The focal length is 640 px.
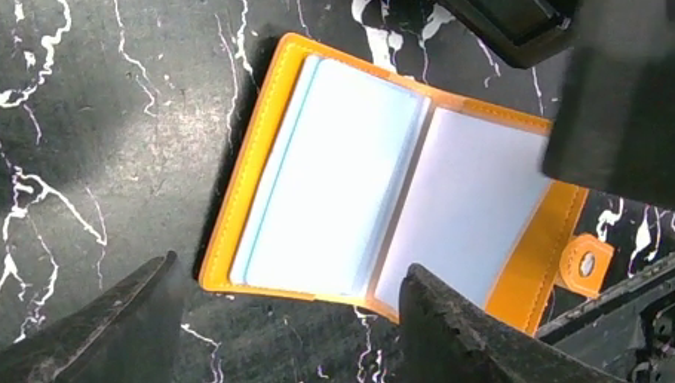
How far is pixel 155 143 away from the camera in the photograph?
22.8 cm

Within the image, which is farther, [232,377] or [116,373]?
[232,377]

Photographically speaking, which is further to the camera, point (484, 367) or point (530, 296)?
point (530, 296)

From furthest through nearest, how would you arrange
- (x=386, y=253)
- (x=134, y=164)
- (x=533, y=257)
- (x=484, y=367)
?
(x=386, y=253) → (x=533, y=257) → (x=134, y=164) → (x=484, y=367)

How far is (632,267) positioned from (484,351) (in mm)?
367

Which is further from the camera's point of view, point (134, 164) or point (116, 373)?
point (134, 164)

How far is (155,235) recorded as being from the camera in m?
0.238

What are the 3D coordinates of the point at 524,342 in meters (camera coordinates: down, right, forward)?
(0.022, 0.027, 0.094)

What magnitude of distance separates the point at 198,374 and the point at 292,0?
15.6 centimetres

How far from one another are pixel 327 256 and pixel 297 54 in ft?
0.285

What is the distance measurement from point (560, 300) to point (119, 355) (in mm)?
334

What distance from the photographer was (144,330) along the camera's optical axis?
112 millimetres

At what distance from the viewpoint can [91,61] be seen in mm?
209

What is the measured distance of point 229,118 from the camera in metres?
0.241

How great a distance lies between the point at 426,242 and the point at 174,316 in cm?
16.1

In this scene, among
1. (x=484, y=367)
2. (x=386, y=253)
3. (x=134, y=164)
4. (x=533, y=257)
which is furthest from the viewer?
(x=386, y=253)

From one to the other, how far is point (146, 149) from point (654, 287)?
0.355 m

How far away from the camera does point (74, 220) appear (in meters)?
0.220

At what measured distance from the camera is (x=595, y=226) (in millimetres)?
383

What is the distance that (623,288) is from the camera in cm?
41.7

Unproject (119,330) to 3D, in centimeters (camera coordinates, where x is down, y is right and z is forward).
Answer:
(2.1, -3.3, 9.6)

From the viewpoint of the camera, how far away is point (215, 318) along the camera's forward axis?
262mm

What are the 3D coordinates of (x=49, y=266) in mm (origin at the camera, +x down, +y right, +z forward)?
(26, -101, 219)
